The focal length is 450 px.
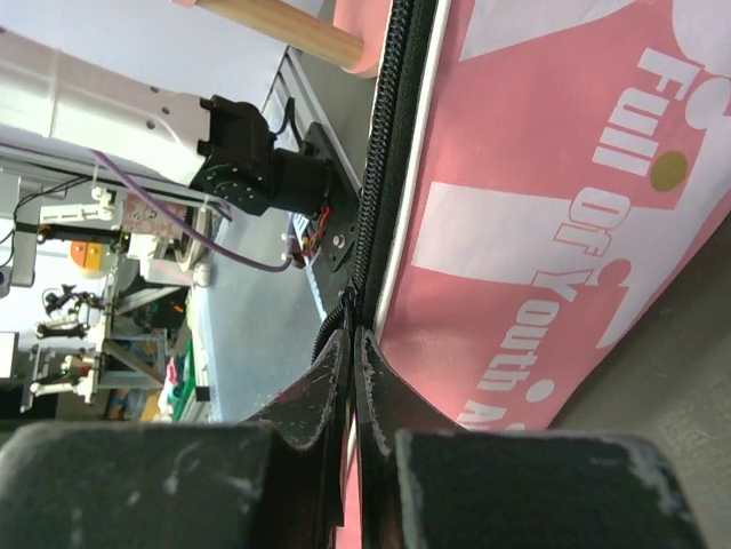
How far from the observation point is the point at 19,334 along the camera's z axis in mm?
3093

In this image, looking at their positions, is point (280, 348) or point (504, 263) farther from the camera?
point (280, 348)

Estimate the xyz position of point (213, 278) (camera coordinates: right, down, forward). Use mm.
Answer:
(-290, 0, 851)

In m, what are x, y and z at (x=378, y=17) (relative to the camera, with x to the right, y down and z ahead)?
(0.012, -0.232, 0.395)

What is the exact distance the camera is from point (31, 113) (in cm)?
32.5

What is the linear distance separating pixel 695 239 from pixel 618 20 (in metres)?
0.091

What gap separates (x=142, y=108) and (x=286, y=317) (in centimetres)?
27.8

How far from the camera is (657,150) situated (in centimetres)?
14.1

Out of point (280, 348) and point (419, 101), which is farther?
point (280, 348)

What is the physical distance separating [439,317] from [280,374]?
0.424 meters

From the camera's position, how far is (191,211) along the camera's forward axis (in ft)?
2.834

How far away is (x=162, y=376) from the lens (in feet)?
11.869

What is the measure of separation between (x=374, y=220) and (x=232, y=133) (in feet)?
1.051

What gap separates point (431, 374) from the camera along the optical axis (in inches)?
6.39

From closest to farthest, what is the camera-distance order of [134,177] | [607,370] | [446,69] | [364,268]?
[446,69] < [364,268] < [607,370] < [134,177]

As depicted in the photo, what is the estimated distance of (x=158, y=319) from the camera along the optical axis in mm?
3384

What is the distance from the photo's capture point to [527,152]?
0.438ft

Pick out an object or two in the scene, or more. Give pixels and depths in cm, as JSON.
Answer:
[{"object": "black zipper", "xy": [390, 137], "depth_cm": 11.9}]
